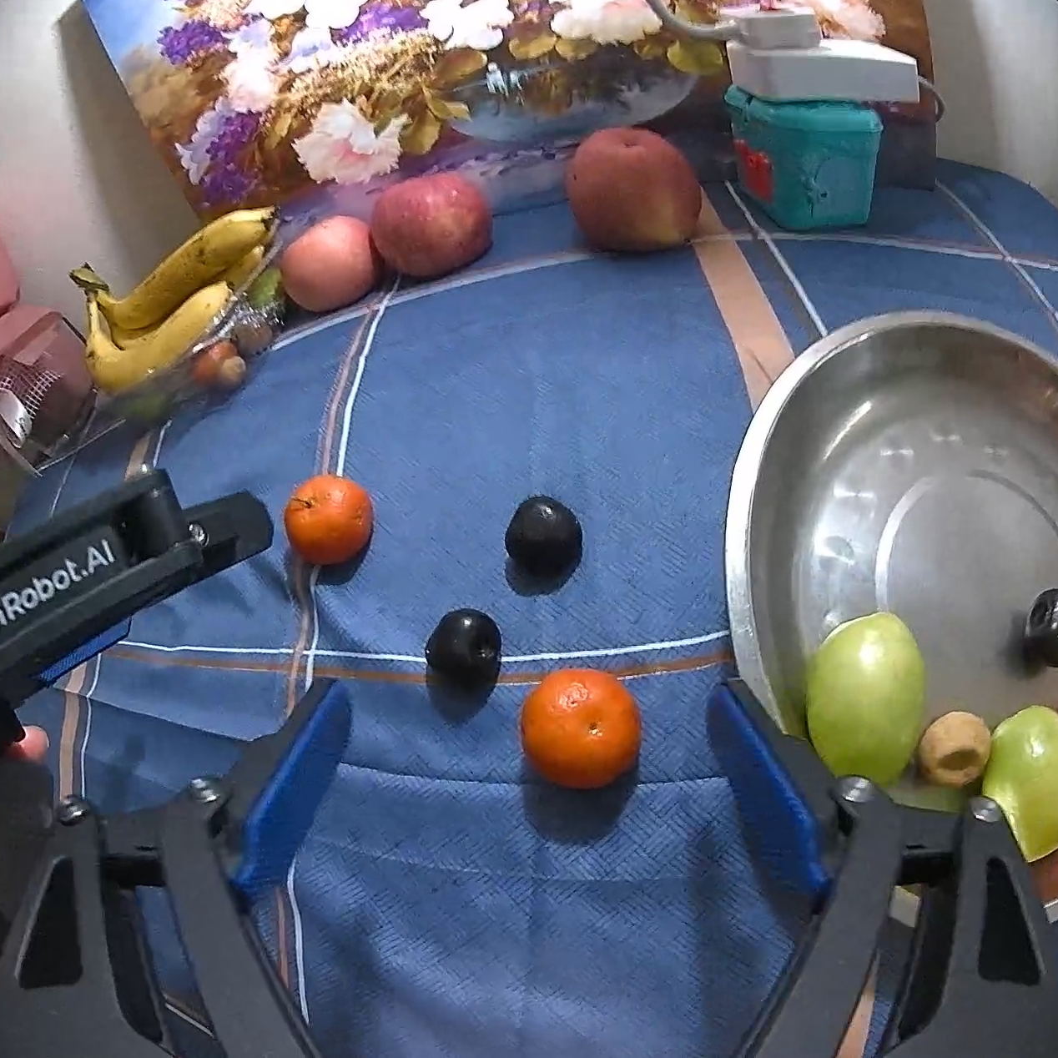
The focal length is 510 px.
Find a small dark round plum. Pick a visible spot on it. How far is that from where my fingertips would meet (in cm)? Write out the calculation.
Where the fingertips would meet: at (530, 686), depth ≈ 12.9 cm
Small dark round plum: at (543, 540), depth ≈ 17.9 cm
Ahead = object depth − fingertip depth = 17.9 − 12.9 = 5.0 cm
Right of the fingertips ≈ 0.5 cm
Down from the fingertips ≈ -3.9 cm
Total distance = √(ahead² + right² + down²) = √(5.0² + 0.5² + (-3.9)²) = 6.4 cm
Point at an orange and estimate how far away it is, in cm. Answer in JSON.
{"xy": [580, 721], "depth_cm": 13.8}
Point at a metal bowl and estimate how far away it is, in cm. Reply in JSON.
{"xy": [924, 468], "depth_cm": 16.2}
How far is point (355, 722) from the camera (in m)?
0.185
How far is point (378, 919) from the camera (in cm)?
14.7
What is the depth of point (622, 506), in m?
0.191
